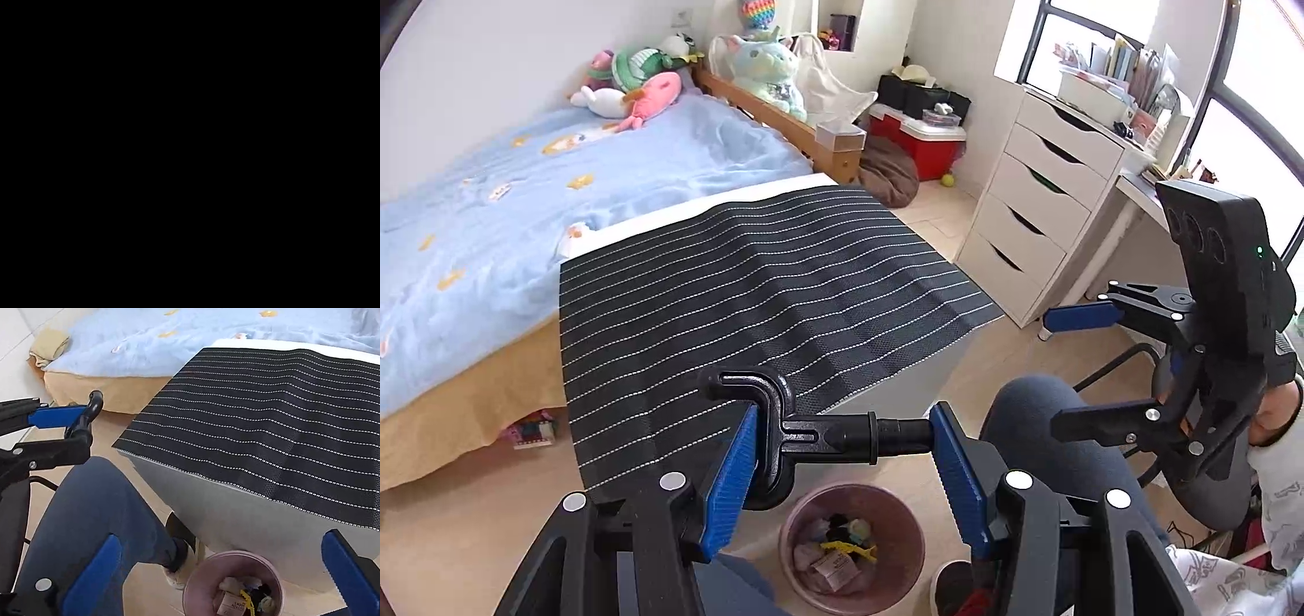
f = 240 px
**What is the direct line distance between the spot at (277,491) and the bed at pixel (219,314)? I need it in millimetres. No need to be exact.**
856 millimeters

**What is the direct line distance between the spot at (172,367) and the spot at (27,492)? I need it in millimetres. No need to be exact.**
537 millimeters

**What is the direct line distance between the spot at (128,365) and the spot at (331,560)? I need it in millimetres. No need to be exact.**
866 millimeters

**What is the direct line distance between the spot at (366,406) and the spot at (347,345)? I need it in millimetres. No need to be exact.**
243 millimeters

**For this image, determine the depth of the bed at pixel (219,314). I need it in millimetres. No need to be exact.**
828 millimeters

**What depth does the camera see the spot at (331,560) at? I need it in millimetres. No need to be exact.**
88 millimeters

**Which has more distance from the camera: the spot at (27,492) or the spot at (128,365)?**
the spot at (128,365)

